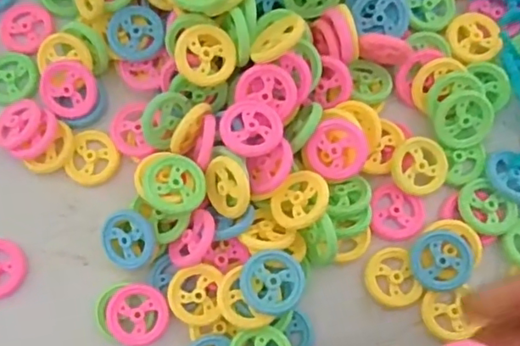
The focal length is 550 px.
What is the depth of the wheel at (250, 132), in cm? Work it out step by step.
Edges: (218, 128), (283, 128)
Real size: about 3.2 cm
Apparent size = 283 - 218 = 65 px
Depth = focal length * real size / apparent size = 550 * 3.2 / 65 = 27.1 cm
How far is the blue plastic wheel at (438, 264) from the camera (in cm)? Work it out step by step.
Edges: (409, 261), (473, 261)
Real size: about 3.2 cm
Apparent size = 473 - 409 = 64 px
Depth = focal length * real size / apparent size = 550 * 3.2 / 64 = 27.5 cm
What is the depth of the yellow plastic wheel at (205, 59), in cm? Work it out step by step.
Edges: (204, 24), (204, 87)
Real size: about 3.1 cm
Apparent size = 87 - 24 = 63 px
Depth = focal length * real size / apparent size = 550 * 3.1 / 63 = 27.1 cm
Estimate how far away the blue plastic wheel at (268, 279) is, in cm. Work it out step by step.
Edges: (238, 283), (305, 283)
Real size: about 3.1 cm
Apparent size = 305 - 238 = 67 px
Depth = focal length * real size / apparent size = 550 * 3.1 / 67 = 25.4 cm
